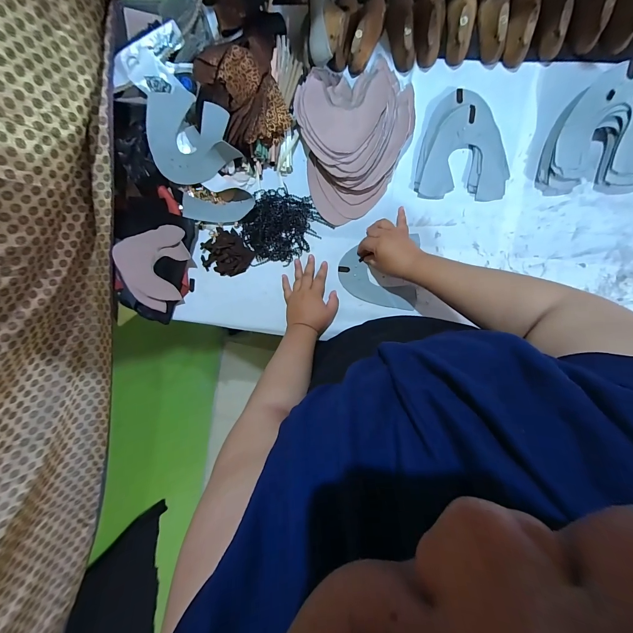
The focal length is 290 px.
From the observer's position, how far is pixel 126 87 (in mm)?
608

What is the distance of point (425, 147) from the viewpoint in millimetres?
573

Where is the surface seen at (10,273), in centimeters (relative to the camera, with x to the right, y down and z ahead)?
(-53.9, -7.5, 50.6)

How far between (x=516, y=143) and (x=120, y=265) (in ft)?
2.819

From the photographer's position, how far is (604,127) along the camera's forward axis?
0.509 m

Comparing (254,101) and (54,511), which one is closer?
(254,101)

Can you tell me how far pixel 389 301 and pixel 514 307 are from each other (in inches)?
9.99

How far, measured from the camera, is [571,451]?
17.7 cm

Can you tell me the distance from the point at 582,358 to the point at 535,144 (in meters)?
0.514

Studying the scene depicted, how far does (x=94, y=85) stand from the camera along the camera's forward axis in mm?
566

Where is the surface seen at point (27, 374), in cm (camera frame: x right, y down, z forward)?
(-61.6, 12.3, 61.3)

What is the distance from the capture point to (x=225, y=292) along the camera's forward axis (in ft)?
2.177

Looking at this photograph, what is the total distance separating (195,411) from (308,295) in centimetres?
106.0

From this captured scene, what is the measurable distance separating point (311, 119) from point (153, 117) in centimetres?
31.9

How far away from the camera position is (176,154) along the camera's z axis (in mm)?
594

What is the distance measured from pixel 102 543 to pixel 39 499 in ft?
1.243

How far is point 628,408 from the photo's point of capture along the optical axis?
0.603ft

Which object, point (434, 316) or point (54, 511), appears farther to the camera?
point (54, 511)

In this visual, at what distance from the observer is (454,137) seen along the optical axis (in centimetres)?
56.3

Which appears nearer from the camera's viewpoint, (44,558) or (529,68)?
(529,68)

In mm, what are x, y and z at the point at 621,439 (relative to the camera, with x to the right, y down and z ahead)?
(182, 73, 171)
